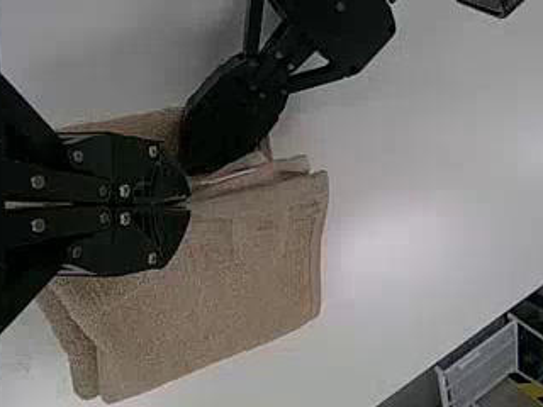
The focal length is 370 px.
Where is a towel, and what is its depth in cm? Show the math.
Position in the image: (148, 326)
Edges: (54, 333), (322, 222)
Size in pixels = √((322 − 54)² + (333 − 222)²) = 290 px
Actual size ≈ 21.6 cm
Distance = focal length × actual size / size in pixels = 370 × 21.6 / 290 = 27.6 cm
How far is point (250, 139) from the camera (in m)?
0.273
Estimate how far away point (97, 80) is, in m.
0.250
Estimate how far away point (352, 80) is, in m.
0.335
